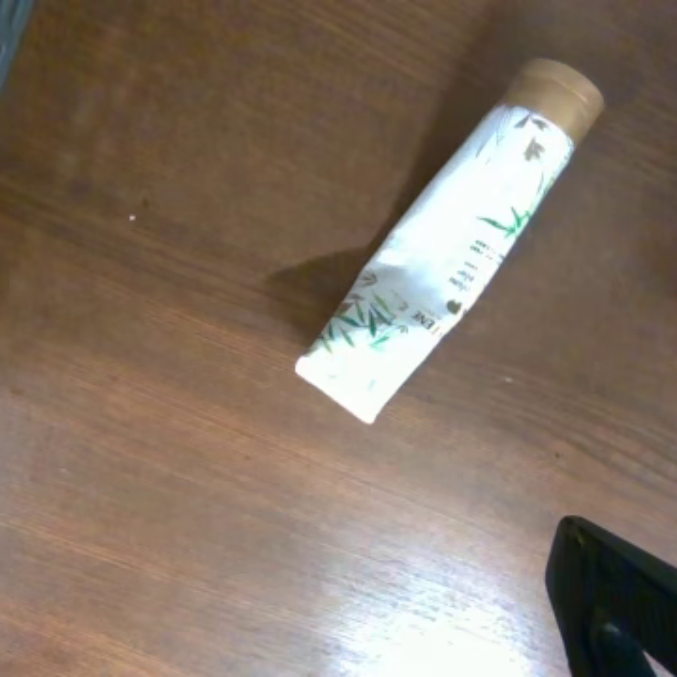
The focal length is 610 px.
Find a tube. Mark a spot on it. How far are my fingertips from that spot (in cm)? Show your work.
Where the fingertips would meet: at (245, 556), depth ≈ 9.5 cm
Tube: at (427, 273), depth ≈ 33.5 cm
Ahead = object depth - fingertip depth = 33.5 - 9.5 = 24.0 cm
Right of the fingertips ≈ 9.8 cm
Down from the fingertips ≈ -7.0 cm
Total distance = sqrt(ahead^2 + right^2 + down^2) = sqrt(24.0^2 + 9.8^2 + (-7.0)^2) = 26.9 cm
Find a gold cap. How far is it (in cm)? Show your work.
Pixel: (553, 91)
Edge pixels: (517, 74), (594, 117)
Size in pixels = sqrt((594 - 517)^2 + (117 - 74)^2) = 88 px
True size ≈ 4.4 cm
Depth = focal length * true size / size in pixels = 610 * 4.4 / 88 = 30.5 cm
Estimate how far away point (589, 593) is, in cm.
8.4
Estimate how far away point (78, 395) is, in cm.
36.7
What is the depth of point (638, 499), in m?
0.39
